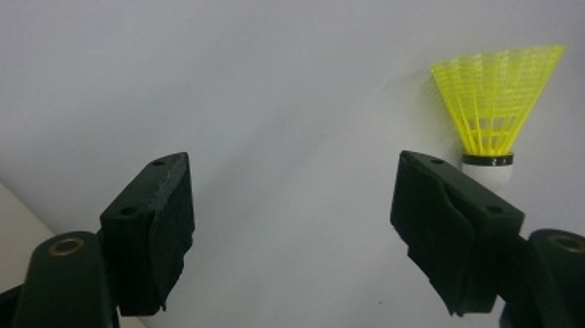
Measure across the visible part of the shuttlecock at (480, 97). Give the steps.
Physical size ≈ 5.4 cm
Opposite edges: (435, 78), (527, 117)
Size in pixels = √((527 − 435)² + (117 − 78)²) = 100 px
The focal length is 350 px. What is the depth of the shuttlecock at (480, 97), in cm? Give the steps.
Distance from the camera = focal length × physical size ÷ size in pixels = 350 × 5.4 ÷ 100 = 18.9 cm
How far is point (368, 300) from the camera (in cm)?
21.4
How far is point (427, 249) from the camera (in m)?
0.091
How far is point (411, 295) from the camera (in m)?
0.216
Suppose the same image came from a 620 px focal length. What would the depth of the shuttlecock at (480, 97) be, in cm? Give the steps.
Distance from the camera = focal length × physical size ÷ size in pixels = 620 × 5.4 ÷ 100 = 33.5 cm
